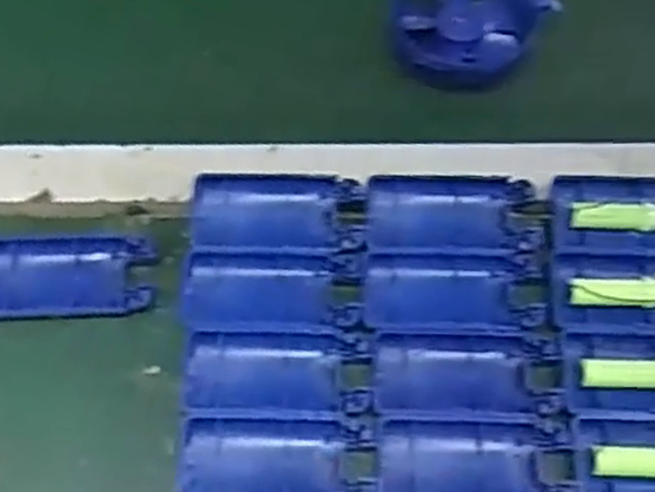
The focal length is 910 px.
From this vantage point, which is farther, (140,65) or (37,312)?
(140,65)

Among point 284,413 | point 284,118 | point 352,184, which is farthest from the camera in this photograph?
point 284,118

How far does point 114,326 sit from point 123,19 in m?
0.35

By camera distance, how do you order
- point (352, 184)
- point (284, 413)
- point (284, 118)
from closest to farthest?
point (284, 413), point (352, 184), point (284, 118)

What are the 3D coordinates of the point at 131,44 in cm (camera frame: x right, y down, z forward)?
(-16.1, -16.5, 73.7)

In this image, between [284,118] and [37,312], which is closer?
[37,312]

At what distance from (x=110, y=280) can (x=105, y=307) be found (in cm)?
1.5

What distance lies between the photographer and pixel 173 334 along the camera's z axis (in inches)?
18.82

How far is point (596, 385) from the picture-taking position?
465 mm

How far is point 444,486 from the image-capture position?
446 mm

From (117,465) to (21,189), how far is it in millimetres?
171

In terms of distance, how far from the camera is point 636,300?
48.1cm

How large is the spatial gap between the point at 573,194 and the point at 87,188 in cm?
27.6

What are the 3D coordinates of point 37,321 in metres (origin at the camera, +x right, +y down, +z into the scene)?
(-0.154, 0.040, 0.477)

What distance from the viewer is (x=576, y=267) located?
1.621 ft

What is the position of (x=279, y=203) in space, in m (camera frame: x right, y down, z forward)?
(-0.027, -0.024, 0.506)

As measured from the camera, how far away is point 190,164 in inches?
20.21

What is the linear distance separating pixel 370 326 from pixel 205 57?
0.34 metres

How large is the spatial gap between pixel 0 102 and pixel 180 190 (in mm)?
295

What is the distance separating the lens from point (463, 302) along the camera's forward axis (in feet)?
1.60

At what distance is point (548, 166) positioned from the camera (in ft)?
1.68

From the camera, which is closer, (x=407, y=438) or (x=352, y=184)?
(x=407, y=438)

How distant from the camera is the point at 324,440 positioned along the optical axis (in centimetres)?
45.5
